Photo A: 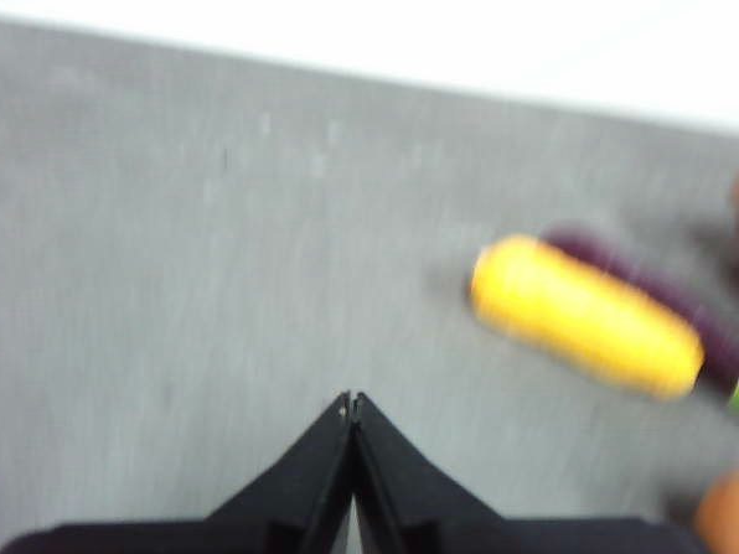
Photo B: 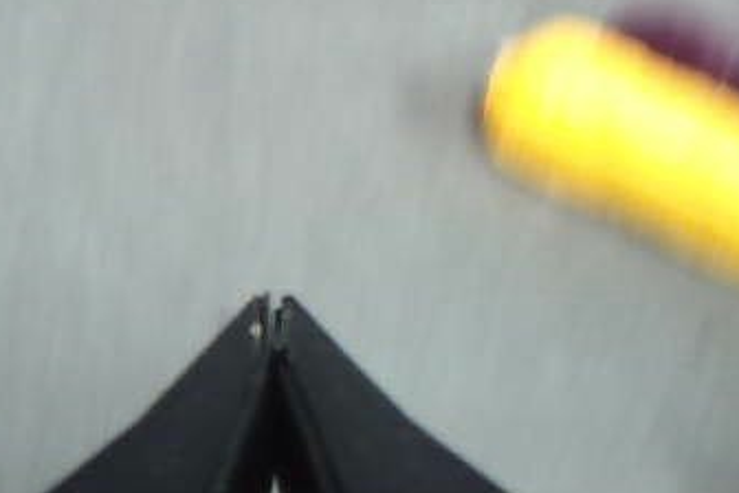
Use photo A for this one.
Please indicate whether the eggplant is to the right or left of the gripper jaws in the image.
right
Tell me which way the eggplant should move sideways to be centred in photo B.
left
